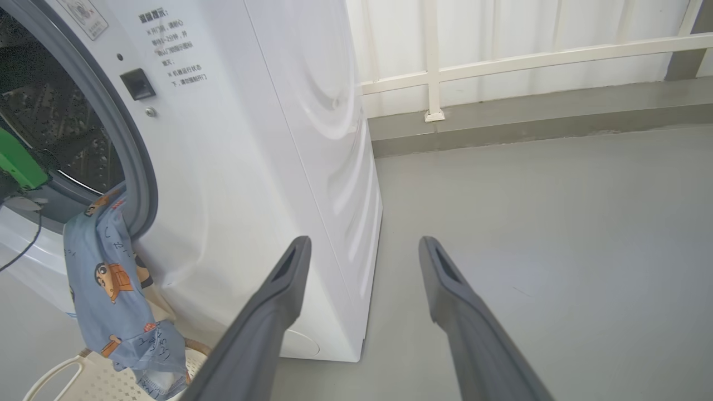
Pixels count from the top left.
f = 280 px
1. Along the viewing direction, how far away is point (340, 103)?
403 millimeters
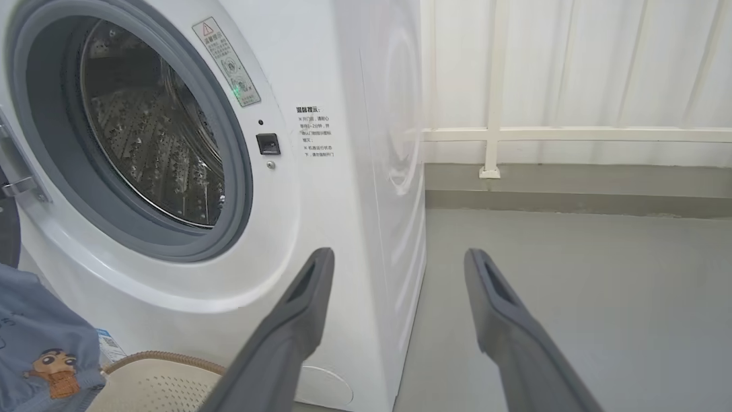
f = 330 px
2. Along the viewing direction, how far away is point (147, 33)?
312 millimeters
